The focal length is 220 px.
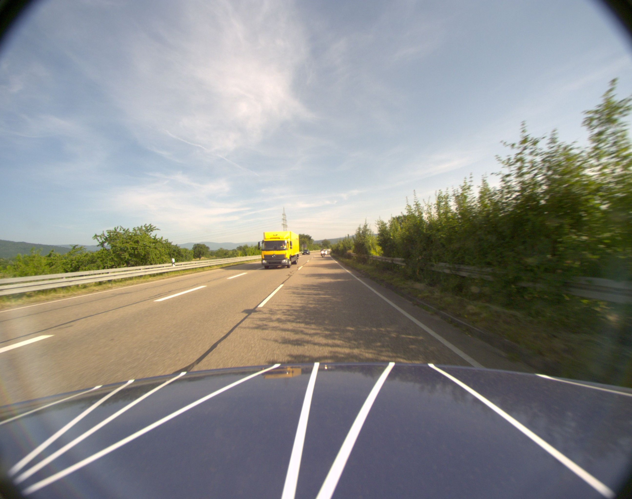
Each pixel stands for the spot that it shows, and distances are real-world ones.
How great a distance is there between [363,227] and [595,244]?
53.2 ft

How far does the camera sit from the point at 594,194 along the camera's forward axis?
9.72ft

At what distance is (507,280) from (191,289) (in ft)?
37.4

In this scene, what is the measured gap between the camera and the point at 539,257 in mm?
3690

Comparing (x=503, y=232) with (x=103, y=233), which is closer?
(x=503, y=232)

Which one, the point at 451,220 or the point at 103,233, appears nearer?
the point at 451,220

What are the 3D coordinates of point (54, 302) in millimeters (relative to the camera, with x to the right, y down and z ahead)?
(-9775, 1876, 8251)

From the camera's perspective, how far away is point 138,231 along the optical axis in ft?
96.8

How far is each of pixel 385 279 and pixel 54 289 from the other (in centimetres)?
1338

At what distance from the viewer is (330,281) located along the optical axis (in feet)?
38.0

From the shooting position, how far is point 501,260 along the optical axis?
425 cm

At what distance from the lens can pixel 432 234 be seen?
22.9 feet

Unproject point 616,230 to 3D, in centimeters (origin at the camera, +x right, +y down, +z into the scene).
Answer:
(428, -31, 318)

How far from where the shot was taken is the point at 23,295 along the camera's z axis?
7726mm

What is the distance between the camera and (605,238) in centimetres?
317

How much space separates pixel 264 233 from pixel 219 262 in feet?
21.8

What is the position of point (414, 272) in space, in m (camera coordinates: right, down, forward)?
(3.61, 0.76, 8.24)

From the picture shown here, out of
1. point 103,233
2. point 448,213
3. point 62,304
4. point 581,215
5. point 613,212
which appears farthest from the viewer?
point 103,233

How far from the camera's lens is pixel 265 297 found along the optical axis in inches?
318

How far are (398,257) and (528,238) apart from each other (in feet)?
22.1

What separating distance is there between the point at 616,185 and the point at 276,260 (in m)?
17.6

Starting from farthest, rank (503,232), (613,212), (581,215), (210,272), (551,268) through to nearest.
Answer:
(210,272) → (503,232) → (551,268) → (581,215) → (613,212)

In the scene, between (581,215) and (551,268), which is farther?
(551,268)
